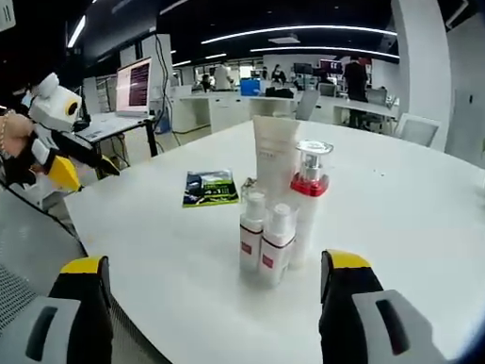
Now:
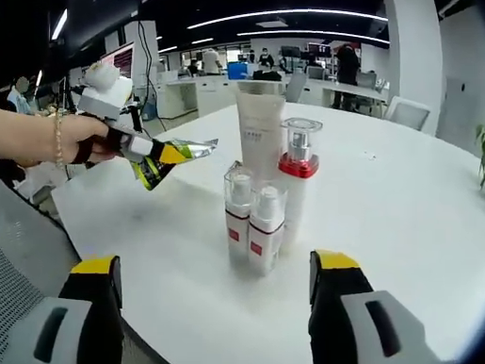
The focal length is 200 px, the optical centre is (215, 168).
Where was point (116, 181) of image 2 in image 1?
[130, 192]
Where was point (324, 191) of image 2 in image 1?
[333, 209]
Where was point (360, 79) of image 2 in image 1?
[370, 96]
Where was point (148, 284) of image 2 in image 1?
[161, 292]
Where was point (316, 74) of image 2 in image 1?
[328, 91]
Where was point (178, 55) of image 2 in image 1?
[191, 69]
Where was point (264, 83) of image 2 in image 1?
[276, 100]
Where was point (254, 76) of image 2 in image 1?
[267, 93]
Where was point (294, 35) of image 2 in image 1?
[306, 51]
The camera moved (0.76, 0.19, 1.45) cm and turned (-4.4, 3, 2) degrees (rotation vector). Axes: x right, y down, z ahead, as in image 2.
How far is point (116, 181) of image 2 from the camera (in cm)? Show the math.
Match in image 1: (130, 192)
Lens distortion: too large to triangulate
Depth ≈ 45.1 cm
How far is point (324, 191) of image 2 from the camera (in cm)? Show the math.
Match in image 1: (333, 209)
Lens distortion: too large to triangulate
Depth ≈ 34.0 cm
